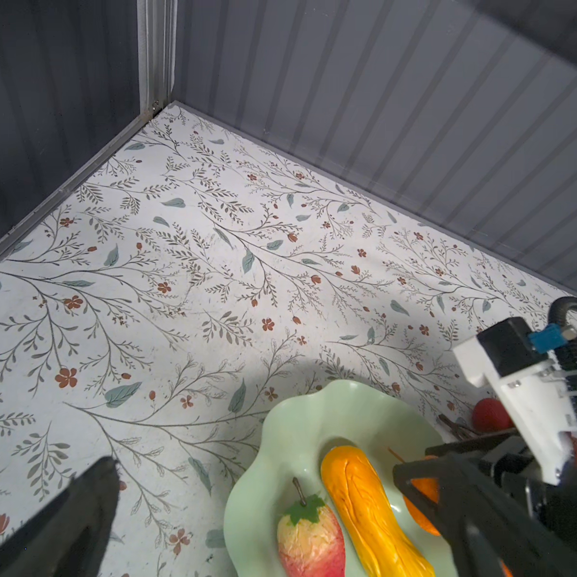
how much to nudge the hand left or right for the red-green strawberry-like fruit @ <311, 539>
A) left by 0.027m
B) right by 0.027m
B)
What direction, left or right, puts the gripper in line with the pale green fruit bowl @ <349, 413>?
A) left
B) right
B)
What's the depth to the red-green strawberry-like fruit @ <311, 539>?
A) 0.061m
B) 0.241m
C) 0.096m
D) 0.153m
B)
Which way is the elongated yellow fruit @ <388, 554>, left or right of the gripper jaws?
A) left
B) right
B)
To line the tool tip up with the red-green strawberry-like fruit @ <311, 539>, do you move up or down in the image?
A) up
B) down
B)
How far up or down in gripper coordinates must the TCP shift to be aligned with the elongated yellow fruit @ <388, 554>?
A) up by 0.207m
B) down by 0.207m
B)
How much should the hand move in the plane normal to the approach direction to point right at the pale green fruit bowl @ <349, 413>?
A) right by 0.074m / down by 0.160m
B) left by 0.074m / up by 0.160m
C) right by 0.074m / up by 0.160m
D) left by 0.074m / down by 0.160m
A)
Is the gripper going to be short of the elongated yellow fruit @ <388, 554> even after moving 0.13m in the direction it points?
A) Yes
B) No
B)
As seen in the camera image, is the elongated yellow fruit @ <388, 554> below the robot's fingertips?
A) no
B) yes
B)
